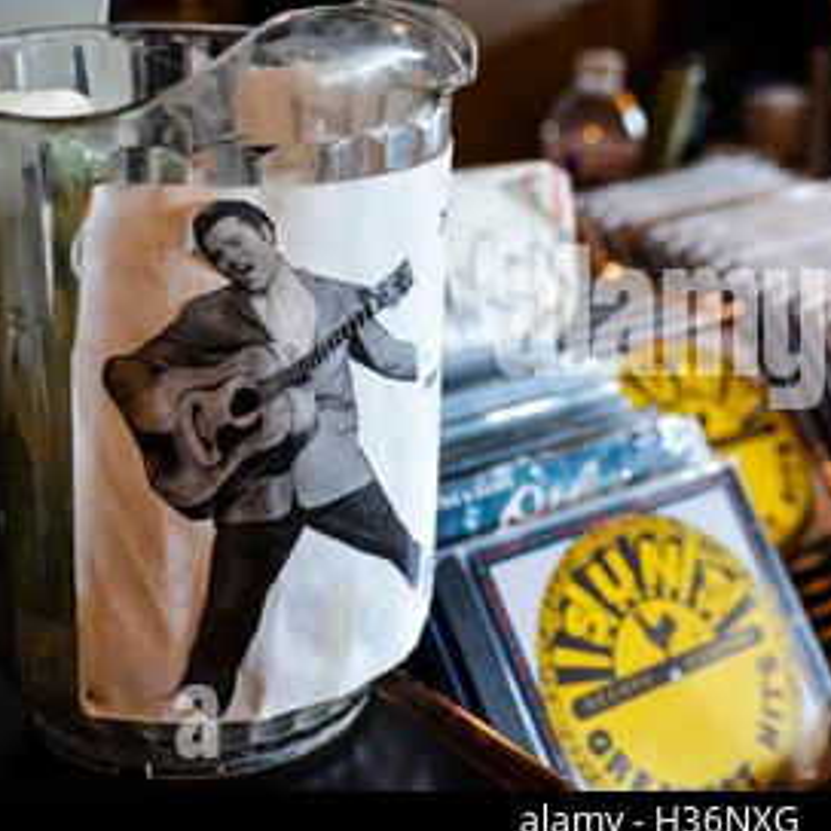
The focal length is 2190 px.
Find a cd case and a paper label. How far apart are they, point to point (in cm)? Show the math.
Cd case: at (646, 643), depth ≈ 90.4 cm
Paper label: at (258, 441), depth ≈ 71.5 cm
Gap across the image ≈ 15.5 cm
Depth gap = 90.4 − 71.5 = 18.9 cm
Distance = √(gap across the image² + depth gap²) = √(15.5² + 18.9²) = 24.4 cm
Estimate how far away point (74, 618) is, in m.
0.738
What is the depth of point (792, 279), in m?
1.108
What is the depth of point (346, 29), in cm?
72.6
